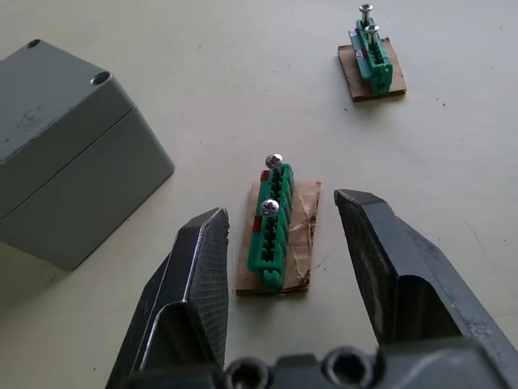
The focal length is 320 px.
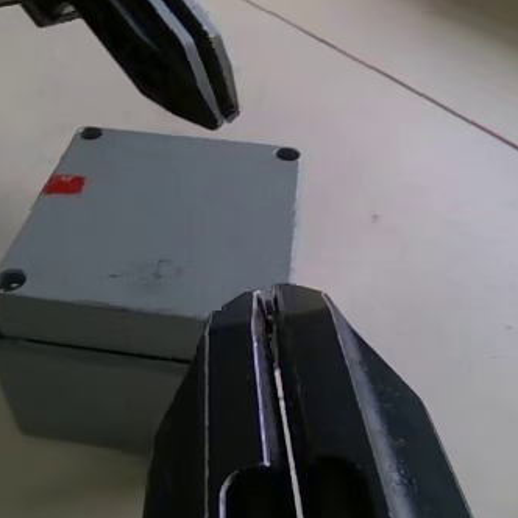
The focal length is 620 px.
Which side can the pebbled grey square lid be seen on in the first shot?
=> left
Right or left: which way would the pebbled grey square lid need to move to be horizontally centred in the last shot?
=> right
